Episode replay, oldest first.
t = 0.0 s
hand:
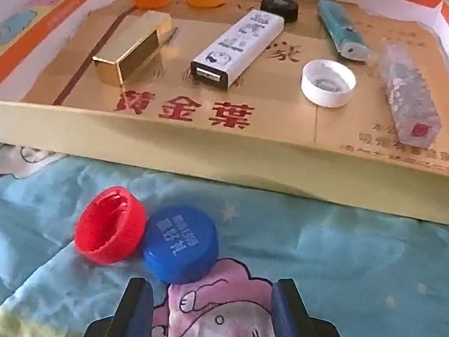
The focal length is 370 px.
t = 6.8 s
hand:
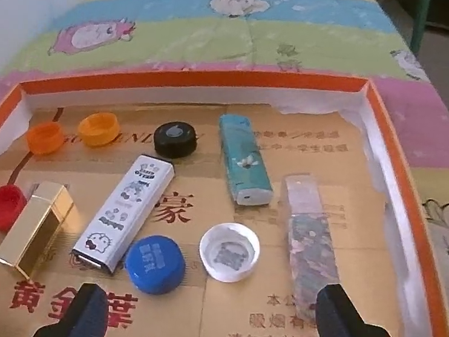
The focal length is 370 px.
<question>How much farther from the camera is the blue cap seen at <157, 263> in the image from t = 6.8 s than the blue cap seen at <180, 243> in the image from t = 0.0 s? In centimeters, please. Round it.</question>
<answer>5 cm</answer>
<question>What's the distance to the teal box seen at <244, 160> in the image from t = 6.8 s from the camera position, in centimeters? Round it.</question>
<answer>Approximately 23 cm</answer>
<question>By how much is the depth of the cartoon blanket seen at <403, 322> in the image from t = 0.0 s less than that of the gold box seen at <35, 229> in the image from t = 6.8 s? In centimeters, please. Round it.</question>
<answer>7 cm</answer>
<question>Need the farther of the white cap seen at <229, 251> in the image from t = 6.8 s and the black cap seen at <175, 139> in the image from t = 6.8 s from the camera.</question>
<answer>The black cap</answer>
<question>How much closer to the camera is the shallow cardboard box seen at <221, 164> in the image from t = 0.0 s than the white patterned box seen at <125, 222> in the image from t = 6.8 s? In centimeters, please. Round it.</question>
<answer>4 cm</answer>
